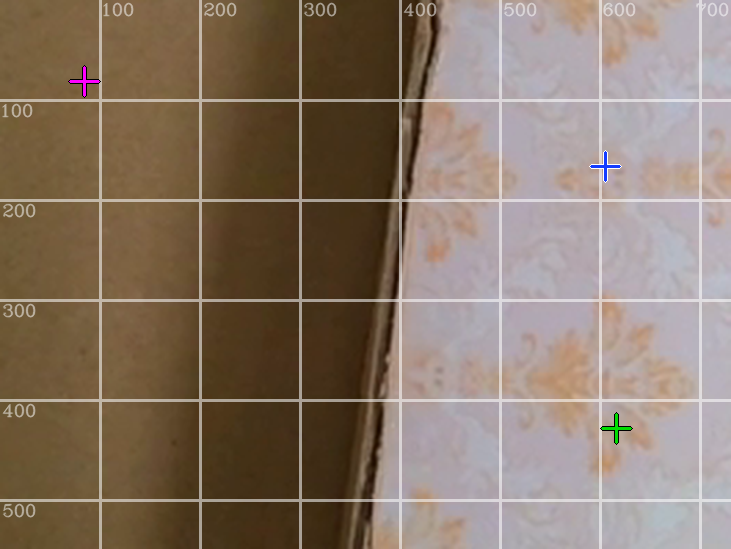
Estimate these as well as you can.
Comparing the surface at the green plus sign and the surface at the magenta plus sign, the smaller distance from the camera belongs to the surface at the magenta plus sign.
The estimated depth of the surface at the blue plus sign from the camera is 15 inches.
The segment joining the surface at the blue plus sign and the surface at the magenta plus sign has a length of 10 inches.
